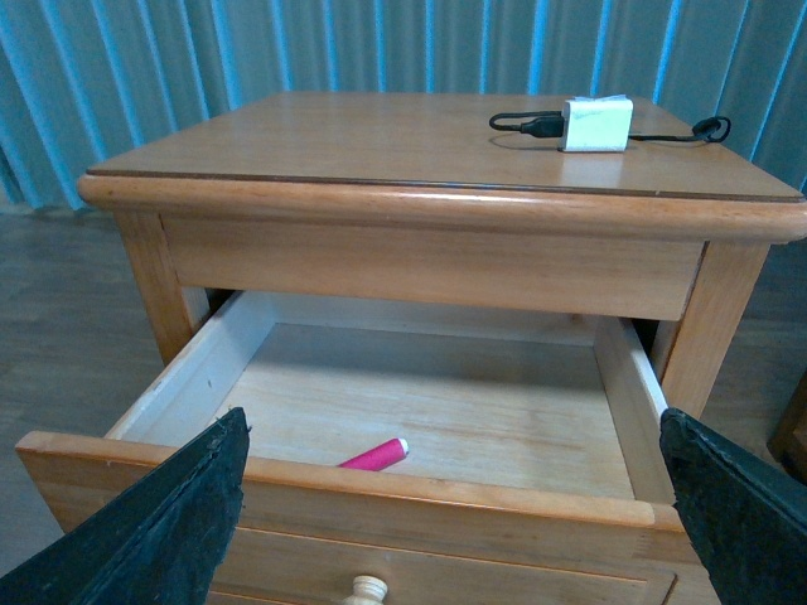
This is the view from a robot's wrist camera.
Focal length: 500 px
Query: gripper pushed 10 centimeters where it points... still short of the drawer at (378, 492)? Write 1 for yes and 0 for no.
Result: 0
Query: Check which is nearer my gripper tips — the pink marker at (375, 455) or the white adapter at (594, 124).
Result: pink marker
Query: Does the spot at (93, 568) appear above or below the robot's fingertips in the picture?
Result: below
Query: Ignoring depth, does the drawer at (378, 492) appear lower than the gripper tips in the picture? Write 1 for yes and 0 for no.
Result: 1
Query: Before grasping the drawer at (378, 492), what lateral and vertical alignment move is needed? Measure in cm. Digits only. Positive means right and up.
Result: -2.0, -11.5
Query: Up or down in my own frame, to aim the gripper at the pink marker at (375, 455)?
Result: down
